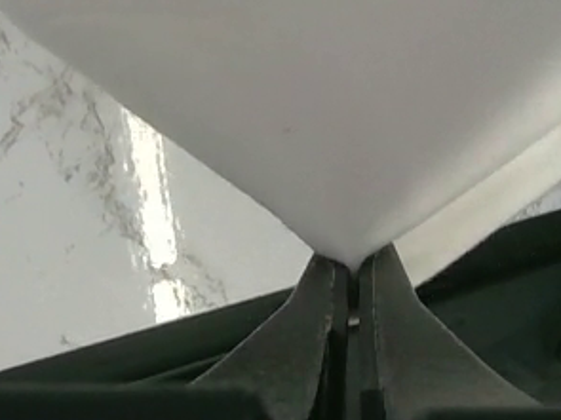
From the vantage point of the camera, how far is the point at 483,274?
17.76 inches

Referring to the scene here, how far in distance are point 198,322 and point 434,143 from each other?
23.5cm

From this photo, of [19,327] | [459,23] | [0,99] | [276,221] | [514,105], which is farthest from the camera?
[276,221]

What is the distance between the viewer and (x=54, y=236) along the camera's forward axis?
0.33 m

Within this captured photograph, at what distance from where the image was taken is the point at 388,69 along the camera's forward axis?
0.587ft

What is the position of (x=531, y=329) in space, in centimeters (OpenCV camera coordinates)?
(16.1, 7.7, 46.9)

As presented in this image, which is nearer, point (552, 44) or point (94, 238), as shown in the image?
point (552, 44)

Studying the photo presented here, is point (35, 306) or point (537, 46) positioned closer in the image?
point (537, 46)

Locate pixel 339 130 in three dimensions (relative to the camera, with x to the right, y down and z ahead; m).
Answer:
(0.014, -0.018, 0.171)

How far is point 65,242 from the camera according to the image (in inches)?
13.11

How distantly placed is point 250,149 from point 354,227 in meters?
0.05

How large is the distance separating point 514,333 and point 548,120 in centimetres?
33.2

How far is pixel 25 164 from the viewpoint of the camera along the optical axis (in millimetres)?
319

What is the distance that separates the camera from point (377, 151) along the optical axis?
0.16 metres

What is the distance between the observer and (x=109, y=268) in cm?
34.4

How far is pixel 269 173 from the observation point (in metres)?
0.17

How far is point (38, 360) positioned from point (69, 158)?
9.0cm
